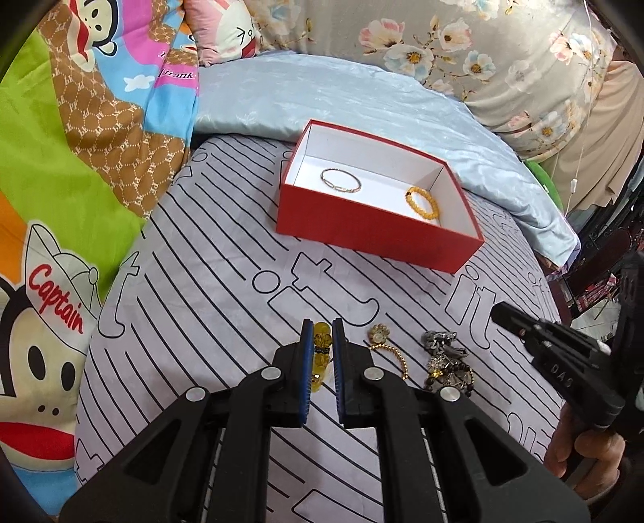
Comparing how far pixel column 484, row 254 and pixel column 385, row 413 are from the camera, the nearer is pixel column 385, row 413.
The camera's distance to pixel column 377, row 221 comes out to 9.2 inches.
The z-distance from the camera to pixel column 495, row 231 is 14.9 inches.
Pixel column 403, row 280 is at a depth of 10.3 inches.
The camera sees pixel column 417, row 202 at a depth of 14.1 inches.
